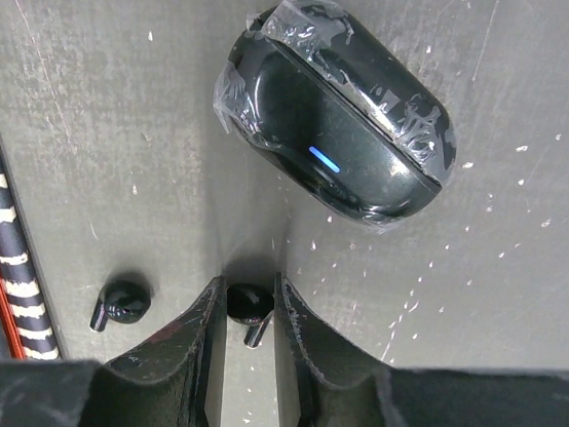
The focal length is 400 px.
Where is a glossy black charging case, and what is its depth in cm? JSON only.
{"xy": [321, 100], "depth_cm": 9.4}
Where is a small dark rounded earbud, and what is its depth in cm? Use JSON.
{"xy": [249, 300], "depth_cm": 14.7}
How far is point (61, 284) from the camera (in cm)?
15.6
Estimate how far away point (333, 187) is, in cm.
10.6
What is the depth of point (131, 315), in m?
0.149
